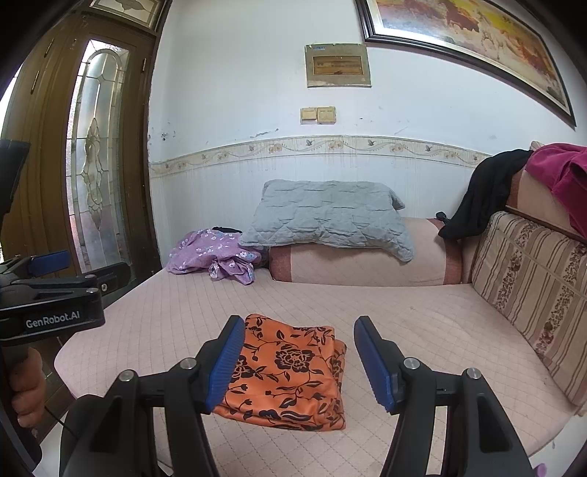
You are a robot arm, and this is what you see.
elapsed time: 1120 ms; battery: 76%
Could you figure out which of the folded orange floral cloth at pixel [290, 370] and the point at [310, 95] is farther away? the point at [310, 95]
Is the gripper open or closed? The gripper is open.
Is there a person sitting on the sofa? No, nobody is.
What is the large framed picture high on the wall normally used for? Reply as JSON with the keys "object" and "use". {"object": "framed picture", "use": "decorating a wall"}
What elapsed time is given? 1120 ms
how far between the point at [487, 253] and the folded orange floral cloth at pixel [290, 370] 76.6 cm
